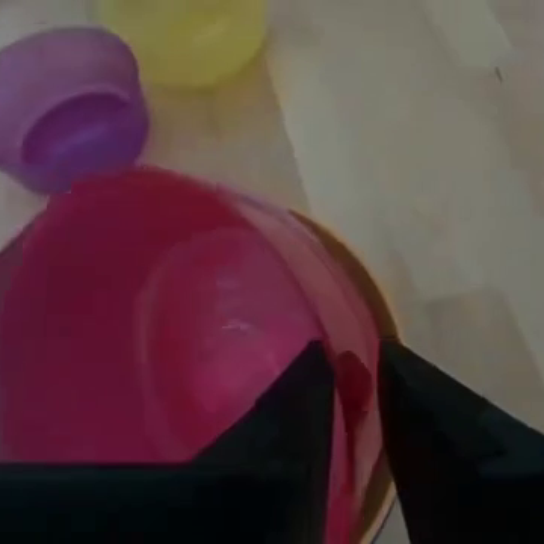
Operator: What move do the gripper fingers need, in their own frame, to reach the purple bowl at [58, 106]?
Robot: left by 0.200 m / up by 0.051 m / forward by 0.278 m
